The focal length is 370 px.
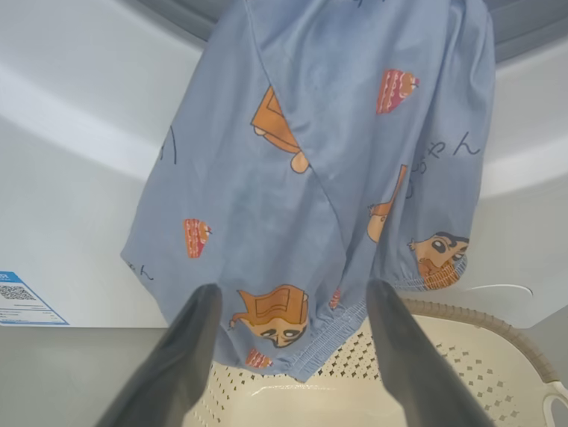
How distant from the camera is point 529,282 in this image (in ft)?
1.04

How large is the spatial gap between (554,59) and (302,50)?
0.13 metres

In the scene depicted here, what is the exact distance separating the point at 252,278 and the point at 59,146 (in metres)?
0.12

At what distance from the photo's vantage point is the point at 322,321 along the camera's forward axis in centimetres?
20.2

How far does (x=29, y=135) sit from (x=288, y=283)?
14.8 centimetres

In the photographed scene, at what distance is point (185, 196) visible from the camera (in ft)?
0.55

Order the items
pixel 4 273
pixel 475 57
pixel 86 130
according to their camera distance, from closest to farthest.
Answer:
pixel 475 57
pixel 86 130
pixel 4 273

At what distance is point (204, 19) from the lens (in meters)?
0.16

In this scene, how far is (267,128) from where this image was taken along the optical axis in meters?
0.15

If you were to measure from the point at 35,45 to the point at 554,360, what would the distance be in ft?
1.78

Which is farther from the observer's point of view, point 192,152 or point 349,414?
point 349,414

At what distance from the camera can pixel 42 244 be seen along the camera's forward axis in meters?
0.26

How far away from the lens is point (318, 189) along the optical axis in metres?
0.16

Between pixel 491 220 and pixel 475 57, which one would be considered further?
pixel 491 220

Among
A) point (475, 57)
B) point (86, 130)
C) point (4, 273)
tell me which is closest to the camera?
point (475, 57)

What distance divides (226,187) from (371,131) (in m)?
0.07

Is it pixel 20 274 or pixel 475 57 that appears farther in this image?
pixel 20 274

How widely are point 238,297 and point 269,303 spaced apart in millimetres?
16

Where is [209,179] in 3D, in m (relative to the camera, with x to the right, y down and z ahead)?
(-0.032, -0.015, 0.160)

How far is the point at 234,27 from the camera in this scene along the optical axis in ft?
0.47

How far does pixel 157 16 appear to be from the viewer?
160mm

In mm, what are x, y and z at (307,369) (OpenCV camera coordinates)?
(15, 97, 224)

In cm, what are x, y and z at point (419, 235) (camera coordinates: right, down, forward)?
(7.2, 1.2, 19.2)
